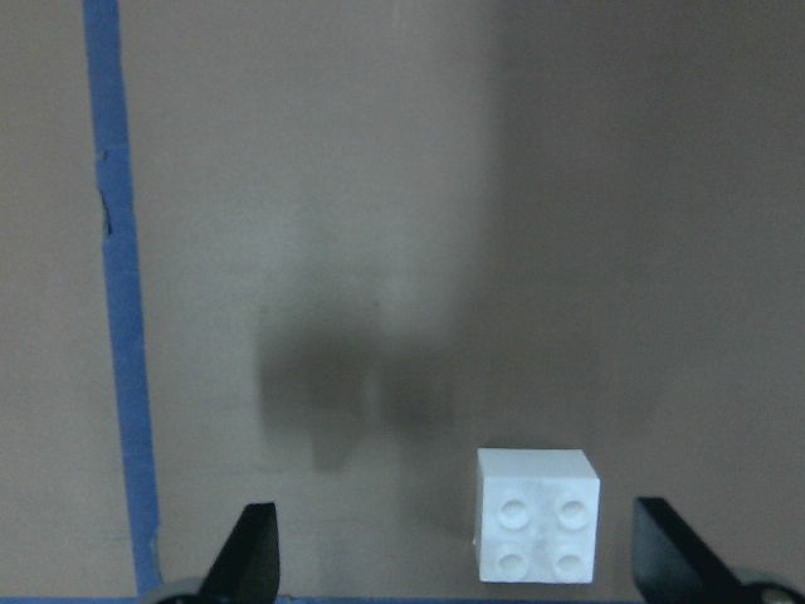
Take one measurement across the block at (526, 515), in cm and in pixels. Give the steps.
Real size ≈ 3.3 cm
Opposite edges: (476, 515), (598, 517)
Size in pixels = √((598 - 476)² + (517 - 515)²) = 122 px
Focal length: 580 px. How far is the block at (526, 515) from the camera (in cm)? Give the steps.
Distance from the camera = focal length × real size / size in pixels = 580 × 3.3 / 122 = 15.7 cm
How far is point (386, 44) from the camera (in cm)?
15.8
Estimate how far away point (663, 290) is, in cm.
16.8
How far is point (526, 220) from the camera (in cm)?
16.6
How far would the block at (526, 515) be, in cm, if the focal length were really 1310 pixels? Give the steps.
Distance from the camera = focal length × real size / size in pixels = 1310 × 3.3 / 122 = 35.4 cm
